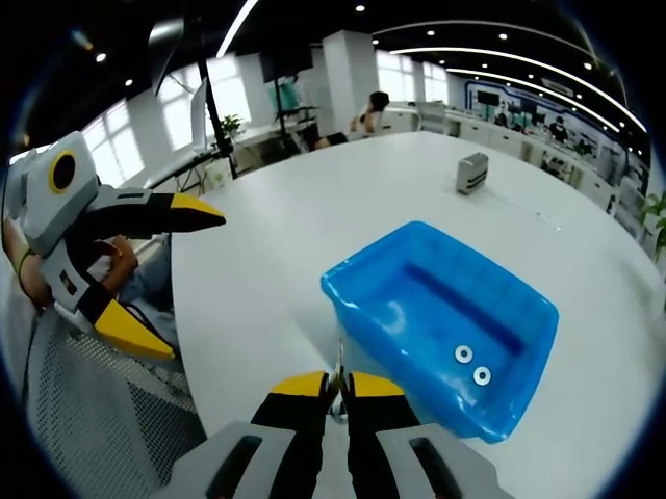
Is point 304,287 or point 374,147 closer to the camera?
point 304,287

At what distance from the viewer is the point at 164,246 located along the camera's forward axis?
66.8 cm

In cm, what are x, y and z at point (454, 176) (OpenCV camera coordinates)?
(27.4, -21.1, 42.4)

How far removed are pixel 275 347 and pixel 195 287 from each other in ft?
0.51

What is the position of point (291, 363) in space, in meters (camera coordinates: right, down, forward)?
(-0.036, 0.080, 0.168)

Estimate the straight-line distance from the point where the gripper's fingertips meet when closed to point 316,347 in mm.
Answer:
56

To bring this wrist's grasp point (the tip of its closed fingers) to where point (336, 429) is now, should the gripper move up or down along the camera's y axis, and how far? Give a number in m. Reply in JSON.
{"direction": "down", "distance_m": 0.054}

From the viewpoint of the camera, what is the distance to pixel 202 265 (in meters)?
0.28

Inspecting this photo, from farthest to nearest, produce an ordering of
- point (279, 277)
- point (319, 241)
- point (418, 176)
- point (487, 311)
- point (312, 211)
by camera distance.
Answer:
point (418, 176) → point (312, 211) → point (319, 241) → point (279, 277) → point (487, 311)

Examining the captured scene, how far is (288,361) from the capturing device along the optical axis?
0.17 metres

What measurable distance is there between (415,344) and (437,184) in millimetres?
355

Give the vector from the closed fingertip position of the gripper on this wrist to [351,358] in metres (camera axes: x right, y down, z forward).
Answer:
(0.008, 0.012, 0.041)

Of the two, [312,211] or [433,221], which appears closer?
[433,221]

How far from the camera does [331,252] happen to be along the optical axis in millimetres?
268

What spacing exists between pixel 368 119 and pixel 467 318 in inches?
82.82

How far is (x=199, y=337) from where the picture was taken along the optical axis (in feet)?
0.63

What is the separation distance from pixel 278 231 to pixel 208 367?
0.702 feet

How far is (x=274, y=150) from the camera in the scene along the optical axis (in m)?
2.27

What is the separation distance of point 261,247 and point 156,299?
691 millimetres

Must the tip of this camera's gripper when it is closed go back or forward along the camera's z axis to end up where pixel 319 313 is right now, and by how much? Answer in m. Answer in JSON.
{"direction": "forward", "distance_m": 0.078}

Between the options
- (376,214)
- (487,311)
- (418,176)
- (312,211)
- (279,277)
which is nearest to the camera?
(487,311)

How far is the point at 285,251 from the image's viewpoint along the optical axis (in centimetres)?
28.0

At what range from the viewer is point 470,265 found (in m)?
0.17

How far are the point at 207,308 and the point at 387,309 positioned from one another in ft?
0.65

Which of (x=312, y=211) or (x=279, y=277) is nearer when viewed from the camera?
(x=279, y=277)

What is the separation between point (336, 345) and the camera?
0.18 meters

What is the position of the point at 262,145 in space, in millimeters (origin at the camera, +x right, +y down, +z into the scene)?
(-856, -1438, 2199)
